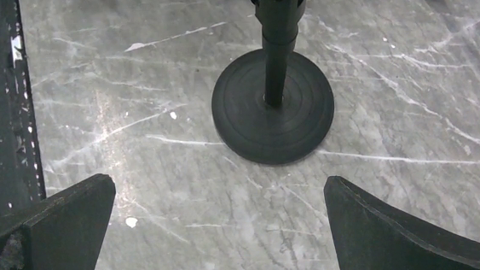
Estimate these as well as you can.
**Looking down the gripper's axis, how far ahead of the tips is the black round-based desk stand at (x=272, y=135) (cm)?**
The black round-based desk stand at (x=272, y=135) is 13.8 centimeters ahead.

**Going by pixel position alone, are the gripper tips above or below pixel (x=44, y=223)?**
The gripper tips appear above pixel (x=44, y=223) in the photo.

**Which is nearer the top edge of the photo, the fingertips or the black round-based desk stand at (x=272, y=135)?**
The black round-based desk stand at (x=272, y=135) is closer to the top edge than the fingertips.

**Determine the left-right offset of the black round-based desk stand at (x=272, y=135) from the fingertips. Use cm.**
Probably 4.4 centimeters right.

